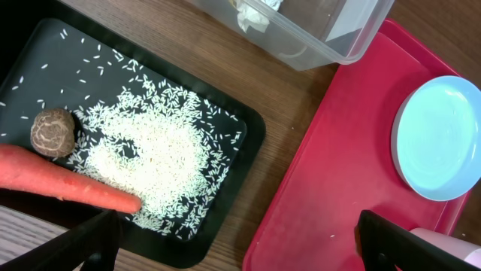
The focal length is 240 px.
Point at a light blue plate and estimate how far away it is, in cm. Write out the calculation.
Pixel: (434, 140)
Edge pixels: (436, 78), (436, 200)
Span in pixels = 200 - 78 = 122 px
Actual span: about 18.3 cm
Distance from the camera = focal length * actual span / span in pixels = 240 * 18.3 / 122 = 36.0 cm
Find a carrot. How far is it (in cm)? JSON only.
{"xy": [32, 175], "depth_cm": 22.4}
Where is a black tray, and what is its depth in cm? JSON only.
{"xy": [179, 253], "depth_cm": 28.5}
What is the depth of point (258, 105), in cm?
30.9
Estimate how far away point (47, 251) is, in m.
0.062
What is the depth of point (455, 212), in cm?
38.5
